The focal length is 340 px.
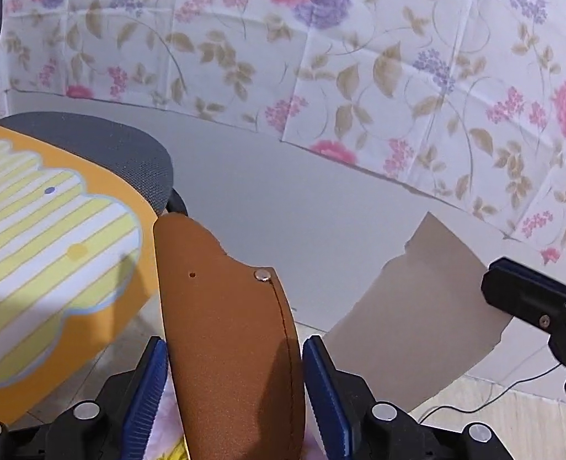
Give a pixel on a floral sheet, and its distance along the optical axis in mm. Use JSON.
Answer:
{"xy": [338, 23], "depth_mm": 421}

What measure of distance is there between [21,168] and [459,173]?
590 millimetres

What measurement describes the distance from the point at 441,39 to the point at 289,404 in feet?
1.654

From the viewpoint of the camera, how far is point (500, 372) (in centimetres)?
74.4

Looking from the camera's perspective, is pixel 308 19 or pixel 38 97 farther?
pixel 38 97

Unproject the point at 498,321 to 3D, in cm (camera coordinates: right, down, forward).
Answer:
(10.3, 3.9, 13.3)

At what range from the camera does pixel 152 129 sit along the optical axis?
57.4cm

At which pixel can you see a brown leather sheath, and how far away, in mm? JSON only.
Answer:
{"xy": [234, 381], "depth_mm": 101}

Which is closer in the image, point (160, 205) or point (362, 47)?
point (160, 205)

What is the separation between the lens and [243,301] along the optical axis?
125 mm

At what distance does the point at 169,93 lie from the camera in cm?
52.9

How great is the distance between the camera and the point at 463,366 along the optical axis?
0.449 ft

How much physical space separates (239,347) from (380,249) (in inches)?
21.37

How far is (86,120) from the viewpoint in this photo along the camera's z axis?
32.8 cm

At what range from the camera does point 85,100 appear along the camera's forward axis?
1.834 feet

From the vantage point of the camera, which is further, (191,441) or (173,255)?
(173,255)

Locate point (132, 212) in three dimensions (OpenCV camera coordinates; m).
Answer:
(-0.111, -0.015, 0.236)

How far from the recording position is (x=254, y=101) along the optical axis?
51.4 cm

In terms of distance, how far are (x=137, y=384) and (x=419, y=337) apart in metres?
0.130

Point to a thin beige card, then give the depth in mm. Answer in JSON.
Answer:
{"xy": [423, 316], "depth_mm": 154}
